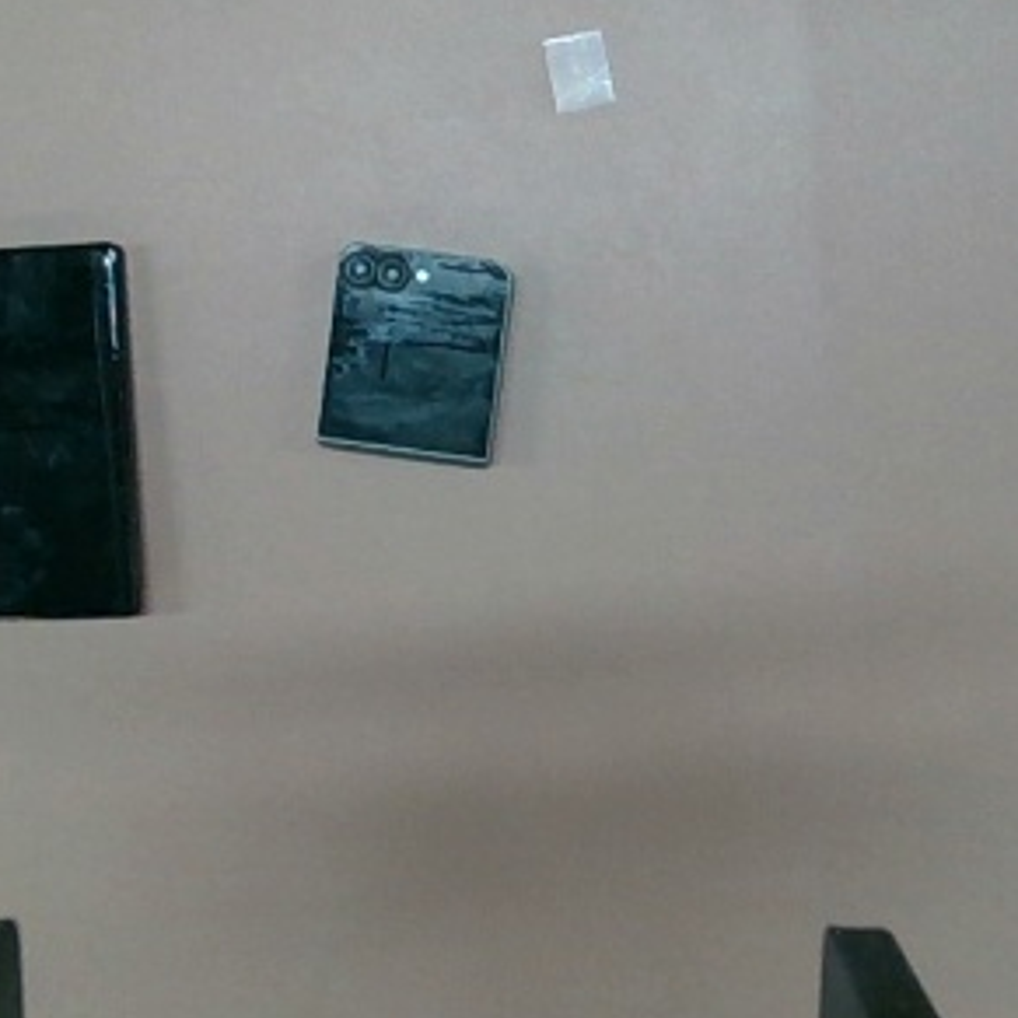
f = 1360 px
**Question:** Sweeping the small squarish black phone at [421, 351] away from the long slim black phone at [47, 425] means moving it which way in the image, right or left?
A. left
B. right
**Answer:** B. right

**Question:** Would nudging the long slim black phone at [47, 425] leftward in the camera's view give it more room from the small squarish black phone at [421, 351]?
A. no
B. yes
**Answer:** B. yes

